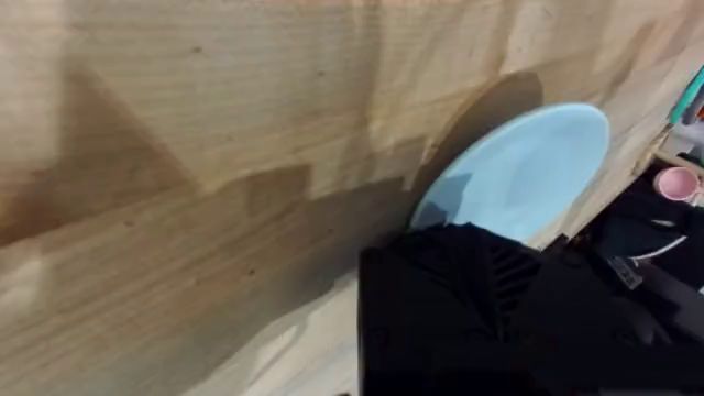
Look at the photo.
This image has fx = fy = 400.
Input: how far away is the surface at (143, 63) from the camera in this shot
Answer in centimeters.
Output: 7.6cm
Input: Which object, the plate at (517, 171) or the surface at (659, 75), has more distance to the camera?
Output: the surface at (659, 75)
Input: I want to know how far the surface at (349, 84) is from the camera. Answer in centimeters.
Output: 11.6cm
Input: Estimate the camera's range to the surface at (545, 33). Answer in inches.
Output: 7.1in
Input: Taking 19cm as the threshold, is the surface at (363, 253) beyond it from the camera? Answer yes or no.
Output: no
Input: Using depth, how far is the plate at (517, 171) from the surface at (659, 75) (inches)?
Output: 13.1in
